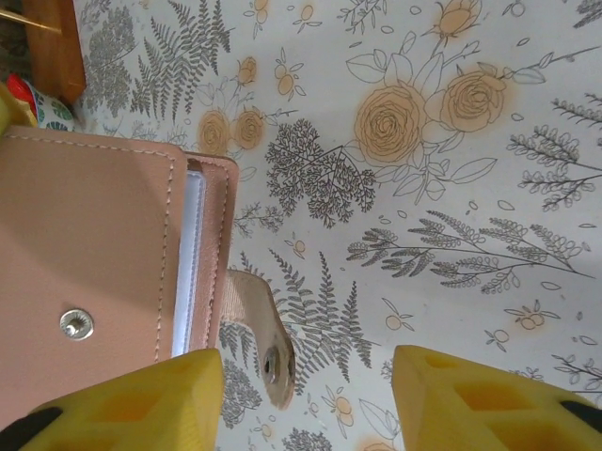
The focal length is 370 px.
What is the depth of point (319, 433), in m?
0.235
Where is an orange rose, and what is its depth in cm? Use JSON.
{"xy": [391, 117], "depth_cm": 18.7}
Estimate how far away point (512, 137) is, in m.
0.153
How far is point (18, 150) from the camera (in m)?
0.094
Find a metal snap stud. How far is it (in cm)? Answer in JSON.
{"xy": [76, 321], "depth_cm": 9.7}
